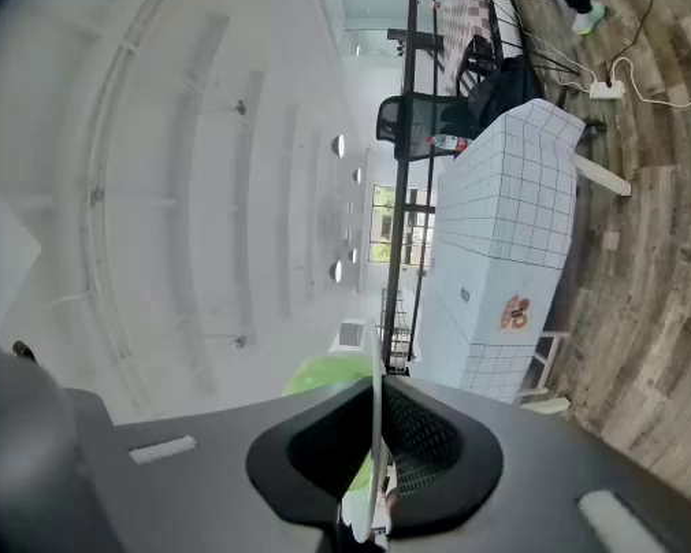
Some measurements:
Compare the spot at (394, 262) with the spot at (528, 352): which one is closer to the camera? Answer in a sentence.
Answer:
It's the spot at (528, 352).
Between the spot at (470, 341) and the spot at (446, 122), how much farther out is the latter? Answer in a sentence.
Answer:
My estimate is 37.9cm.
What depth does the camera see the spot at (430, 360) at? Tell me briefly.
Answer:
Roughly 102.4cm from the viewpoint.
